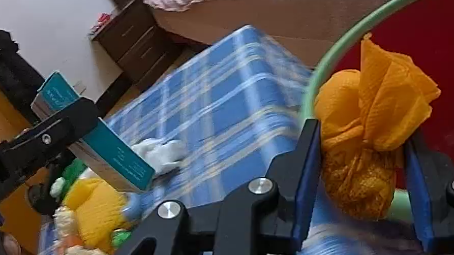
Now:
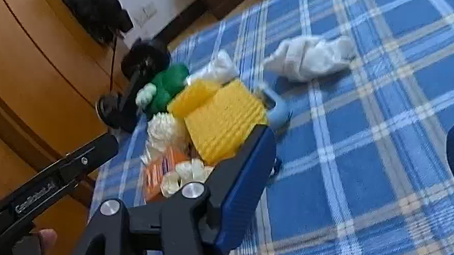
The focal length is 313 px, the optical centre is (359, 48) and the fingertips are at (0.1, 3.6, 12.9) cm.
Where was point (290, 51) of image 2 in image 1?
[138, 153]
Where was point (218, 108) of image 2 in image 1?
[94, 203]
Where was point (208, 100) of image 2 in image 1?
[89, 196]
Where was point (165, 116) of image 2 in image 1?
[64, 208]
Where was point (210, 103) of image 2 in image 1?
[90, 199]
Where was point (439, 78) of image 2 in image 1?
[236, 177]
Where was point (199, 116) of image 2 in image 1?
[83, 209]
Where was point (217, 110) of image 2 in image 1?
[94, 205]
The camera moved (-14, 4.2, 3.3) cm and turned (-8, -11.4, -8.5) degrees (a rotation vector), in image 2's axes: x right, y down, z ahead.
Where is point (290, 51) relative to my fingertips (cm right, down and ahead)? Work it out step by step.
Same point in image 1: (138, 153)
Lens distortion: too large to triangulate
Depth ≈ 30.0 cm
Right of the camera = (x − centre x) × depth ÷ focal length = (290 − 359) × 30.0 ÷ 313 = -6.6 cm
Down from the camera = (y − centre y) × depth ÷ focal length = (51 − 48) × 30.0 ÷ 313 = 0.3 cm
From the fingertips = (right, down, depth) − fingertips = (-6.6, 0.3, 30.0) − (0.1, 3.6, 12.9) = (-6.7, -3.3, 17.1) cm
Between the fingers? no
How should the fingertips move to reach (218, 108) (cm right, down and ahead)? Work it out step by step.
Same point in image 1: (94, 203)
Lens distortion: too large to triangulate
Depth ≈ 27.7 cm
Right of the camera ≈ -13.7 cm
Down from the camera ≈ 5.8 cm
From the fingertips = (right, down, depth) − fingertips = (-13.7, 5.8, 27.7) − (0.1, 3.6, 12.9) = (-13.8, 2.2, 14.8) cm
Between the fingers? no
